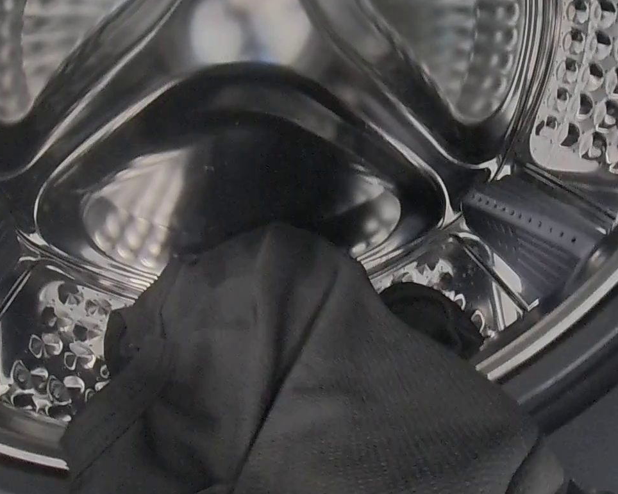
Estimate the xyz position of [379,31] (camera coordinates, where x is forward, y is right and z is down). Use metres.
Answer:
(0.229, 0.042, -0.161)

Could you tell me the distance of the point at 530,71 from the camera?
253 millimetres

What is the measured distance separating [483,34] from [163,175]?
11.51 inches

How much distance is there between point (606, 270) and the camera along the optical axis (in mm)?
90

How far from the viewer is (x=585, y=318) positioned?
8.8 centimetres

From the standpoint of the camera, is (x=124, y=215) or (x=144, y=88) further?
(x=124, y=215)

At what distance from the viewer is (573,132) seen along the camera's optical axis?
0.718ft

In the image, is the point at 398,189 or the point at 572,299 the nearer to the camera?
the point at 572,299

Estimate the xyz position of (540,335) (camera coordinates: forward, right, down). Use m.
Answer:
(0.098, 0.083, 0.030)

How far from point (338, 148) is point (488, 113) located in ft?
0.488

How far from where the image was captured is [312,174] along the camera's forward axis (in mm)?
296

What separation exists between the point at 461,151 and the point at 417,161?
48mm

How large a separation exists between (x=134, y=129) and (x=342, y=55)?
15.9cm

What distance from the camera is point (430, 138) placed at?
0.940 ft

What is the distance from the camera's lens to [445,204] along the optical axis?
317mm

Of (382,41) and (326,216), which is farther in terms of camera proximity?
(326,216)

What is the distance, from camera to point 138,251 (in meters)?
0.307

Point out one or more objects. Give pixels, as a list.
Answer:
- black garment [353,471]
